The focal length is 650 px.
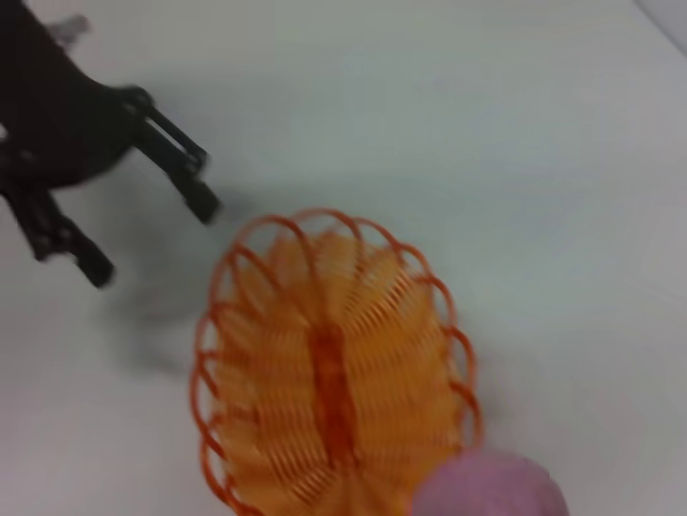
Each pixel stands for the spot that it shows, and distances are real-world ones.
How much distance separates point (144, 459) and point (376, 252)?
0.15 meters

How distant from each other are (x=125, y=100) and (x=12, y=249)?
0.429ft

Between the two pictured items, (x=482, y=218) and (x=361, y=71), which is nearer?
(x=482, y=218)

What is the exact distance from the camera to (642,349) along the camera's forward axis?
13.76 inches

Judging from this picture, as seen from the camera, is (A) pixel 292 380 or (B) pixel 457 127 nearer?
(A) pixel 292 380

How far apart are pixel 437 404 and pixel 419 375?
0.02 metres

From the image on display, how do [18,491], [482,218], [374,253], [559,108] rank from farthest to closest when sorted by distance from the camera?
[559,108]
[482,218]
[374,253]
[18,491]

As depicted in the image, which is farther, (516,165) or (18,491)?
(516,165)

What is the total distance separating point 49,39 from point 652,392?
0.35 meters

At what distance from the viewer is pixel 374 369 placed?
0.33 metres

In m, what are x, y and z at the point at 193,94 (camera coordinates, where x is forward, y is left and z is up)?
(0.478, 0.115, 0.121)

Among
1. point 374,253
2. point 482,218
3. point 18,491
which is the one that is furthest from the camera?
point 482,218

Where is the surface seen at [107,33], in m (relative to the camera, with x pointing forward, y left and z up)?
(0.522, 0.193, 0.179)

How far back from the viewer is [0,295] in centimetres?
36.5

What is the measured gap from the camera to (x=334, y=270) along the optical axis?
0.35 metres

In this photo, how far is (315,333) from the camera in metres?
0.34

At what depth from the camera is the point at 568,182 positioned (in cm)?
42.8

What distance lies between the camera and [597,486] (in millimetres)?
303

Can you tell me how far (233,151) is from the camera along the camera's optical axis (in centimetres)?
44.1

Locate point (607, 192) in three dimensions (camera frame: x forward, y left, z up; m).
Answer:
(0.422, -0.165, 0.043)

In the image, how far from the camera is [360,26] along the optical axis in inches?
21.10

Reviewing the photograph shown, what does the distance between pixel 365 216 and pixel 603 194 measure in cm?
15.5

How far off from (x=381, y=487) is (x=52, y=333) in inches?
7.59
